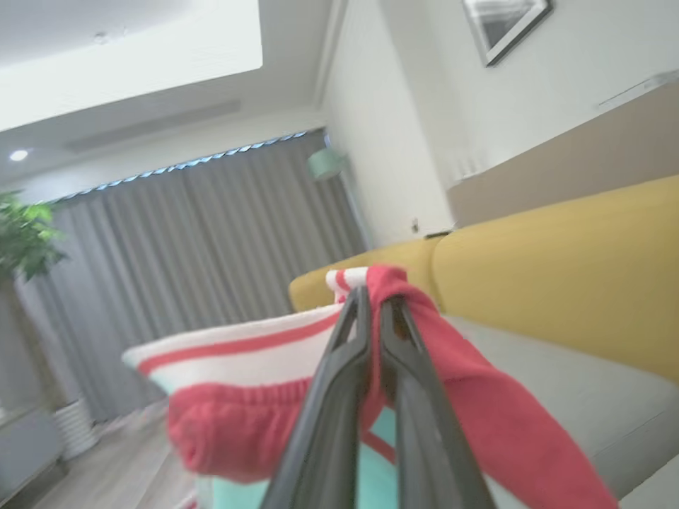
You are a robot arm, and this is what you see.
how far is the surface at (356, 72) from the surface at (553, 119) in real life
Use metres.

1.50 meters.

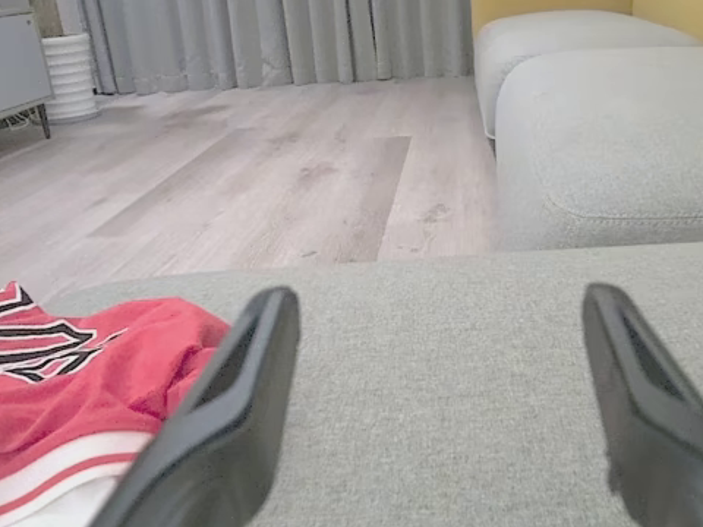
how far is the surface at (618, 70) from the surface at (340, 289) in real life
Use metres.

0.96 meters.

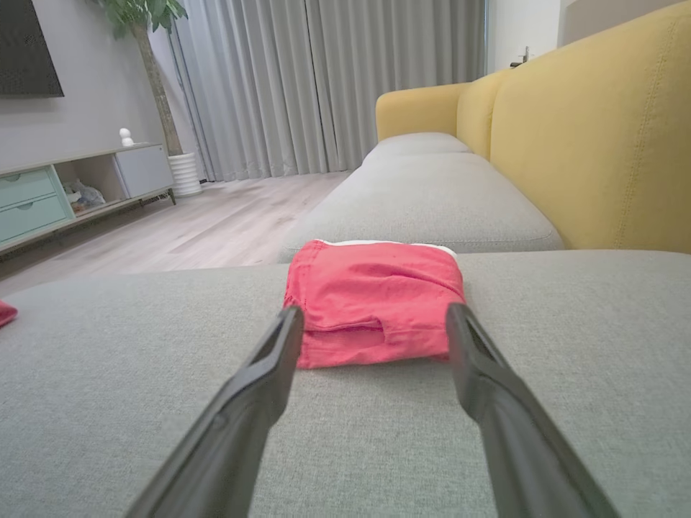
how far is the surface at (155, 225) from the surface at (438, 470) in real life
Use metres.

2.69 meters.

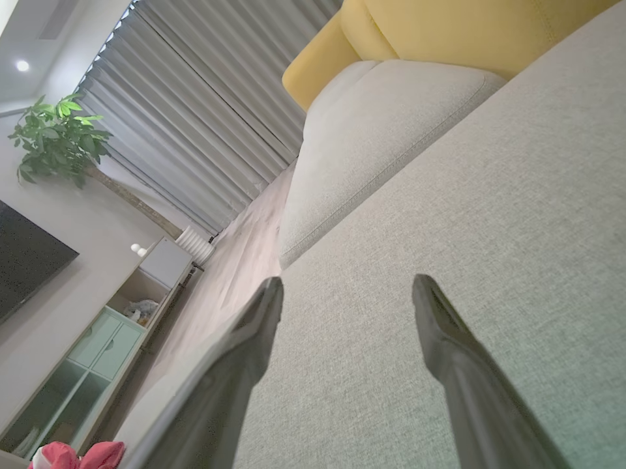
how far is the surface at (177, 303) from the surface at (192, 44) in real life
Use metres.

2.50 meters.

